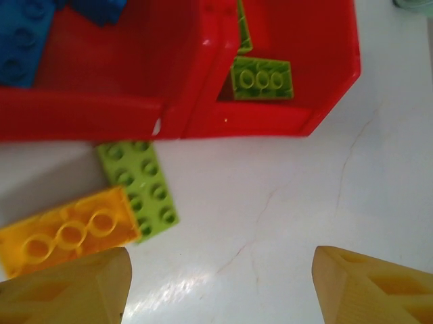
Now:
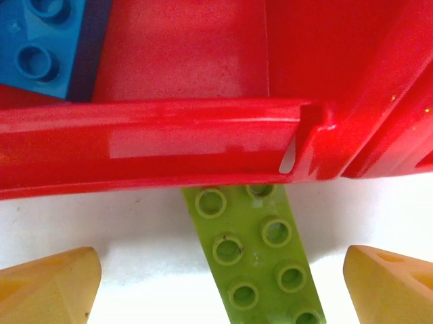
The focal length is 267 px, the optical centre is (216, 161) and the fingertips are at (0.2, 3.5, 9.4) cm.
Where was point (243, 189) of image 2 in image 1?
[132, 146]
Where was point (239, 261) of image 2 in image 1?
[132, 185]
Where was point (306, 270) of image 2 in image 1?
[167, 190]
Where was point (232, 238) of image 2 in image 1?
[128, 172]
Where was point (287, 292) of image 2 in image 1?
[159, 202]
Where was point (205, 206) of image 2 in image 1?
[111, 155]
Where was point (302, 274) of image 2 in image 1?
[166, 192]
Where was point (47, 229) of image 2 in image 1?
out of view
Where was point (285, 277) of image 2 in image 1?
[157, 194]
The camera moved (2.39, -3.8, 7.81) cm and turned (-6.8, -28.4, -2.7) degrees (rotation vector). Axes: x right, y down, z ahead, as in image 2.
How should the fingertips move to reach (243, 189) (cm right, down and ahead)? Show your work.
Same point in image 1: (132, 146)
Lens distortion: small
With the camera's turn undone = (132, 146) rotated by (6.8, 28.4, 2.7) degrees = (269, 113)
Shift in y = 113 - 189 = -76 px
Pixels from centre = 113 - 161 = -48 px
Depth = (focal length × move down - pixels from centre × move ahead) / shift = (267 × (-3.8) - (-48) × 7.81) / (-76) = (-1014.6 - (-374.88)) / (-76) = -639.72 / (-76) = 8.4 cm
Right of the camera = (x - centre x) × depth / focal length = (243 - 216) × 8.4 / 267 = 0.8 cm
Down from the camera = (y - centre y) × depth / focal length = (189 - 161) × 8.4 / 267 = 0.9 cm
Offset = (right, down, depth) - fingertips = (0.8, 0.9, 8.4) - (0.2, 3.5, 9.4) = (0.6, -2.6, -1.0) cm
Between the fingers? no
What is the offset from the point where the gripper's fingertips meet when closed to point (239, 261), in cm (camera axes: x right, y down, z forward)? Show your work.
Same point in image 1: (132, 185)
Lens distortion: small
With the camera's turn undone = (132, 185) rotated by (6.8, 28.4, 2.7) degrees = (267, 152)
Shift in y = 152 - 261 = -109 px
Pixels from centre = 152 - 161 = -9 px
Depth = (focal length × move down - pixels from centre × move ahead) / shift = (267 × (-3.8) - (-9) × 7.81) / (-109) = (-1014.6 - (-70.29)) / (-109) = -944.31 / (-109) = 8.7 cm
Right of the camera = (x - centre x) × depth / focal length = (239 - 216) × 8.7 / 267 = 0.7 cm
Down from the camera = (y - centre y) × depth / focal length = (261 - 161) × 8.7 / 267 = 3.3 cm
Offset = (right, down, depth) - fingertips = (0.7, 3.3, 8.7) - (0.2, 3.5, 9.4) = (0.5, -0.2, -0.7) cm
Between the fingers? yes
